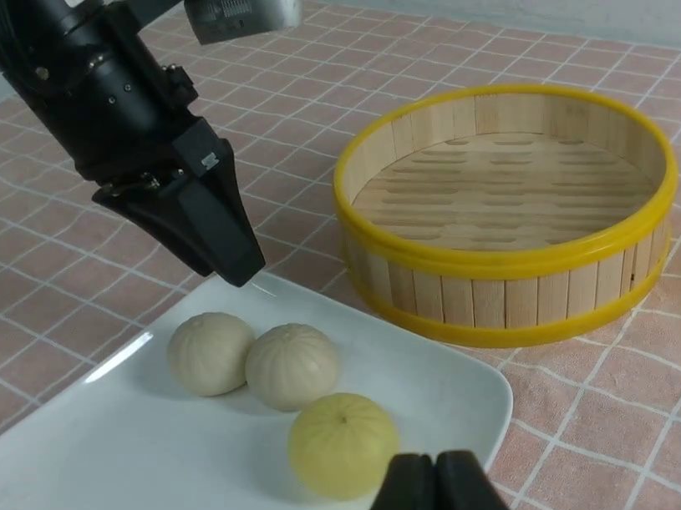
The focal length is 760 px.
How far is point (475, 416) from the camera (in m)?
0.40
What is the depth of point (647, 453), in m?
0.37
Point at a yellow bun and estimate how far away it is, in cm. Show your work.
Location: (343, 442)
Edges: (314, 493), (368, 398)
Span in the image = √((368 - 314)² + (493 - 398)²) = 109 px
True span ≈ 5.4 cm
Depth = focal length · true span / span in the image = 760 · 5.4 / 109 = 37.7 cm
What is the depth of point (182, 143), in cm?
33.5
